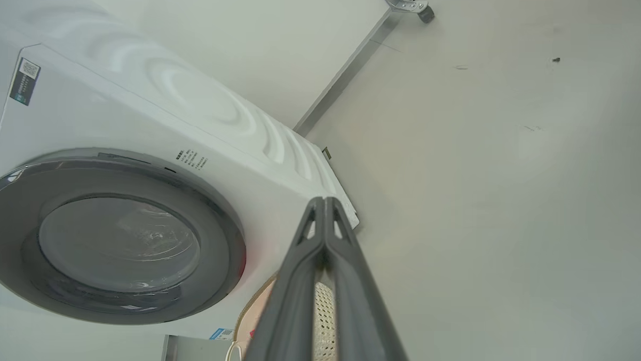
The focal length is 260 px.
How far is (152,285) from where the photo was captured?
0.57 meters

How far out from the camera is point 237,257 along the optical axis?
521 mm

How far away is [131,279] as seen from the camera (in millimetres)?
553

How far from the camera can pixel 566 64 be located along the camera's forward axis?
0.46 meters

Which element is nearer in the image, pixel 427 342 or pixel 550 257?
pixel 550 257

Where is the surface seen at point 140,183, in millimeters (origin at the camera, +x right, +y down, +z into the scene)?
(-279, 5, 395)

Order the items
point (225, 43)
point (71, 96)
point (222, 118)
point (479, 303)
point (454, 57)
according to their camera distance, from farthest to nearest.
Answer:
point (225, 43) > point (454, 57) > point (222, 118) > point (479, 303) > point (71, 96)

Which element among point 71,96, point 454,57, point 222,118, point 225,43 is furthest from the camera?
point 225,43

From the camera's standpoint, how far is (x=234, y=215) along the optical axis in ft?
1.62

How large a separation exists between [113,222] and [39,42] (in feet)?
1.02

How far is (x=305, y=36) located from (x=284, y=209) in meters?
0.66

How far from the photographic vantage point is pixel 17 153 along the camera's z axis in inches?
13.57

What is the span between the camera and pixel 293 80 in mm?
976

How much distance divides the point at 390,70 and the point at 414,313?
2.373ft

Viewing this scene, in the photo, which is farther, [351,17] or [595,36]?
[351,17]

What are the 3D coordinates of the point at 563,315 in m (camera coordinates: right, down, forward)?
(0.305, 0.170, 0.327)

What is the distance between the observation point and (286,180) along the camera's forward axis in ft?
1.74

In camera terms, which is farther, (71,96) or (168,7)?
(168,7)

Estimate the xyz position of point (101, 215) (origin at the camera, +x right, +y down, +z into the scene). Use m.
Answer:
(-0.401, 0.064, 0.459)

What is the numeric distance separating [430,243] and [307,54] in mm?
757

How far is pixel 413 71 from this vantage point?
783 mm

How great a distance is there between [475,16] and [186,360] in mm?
1597

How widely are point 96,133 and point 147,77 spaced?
0.15m
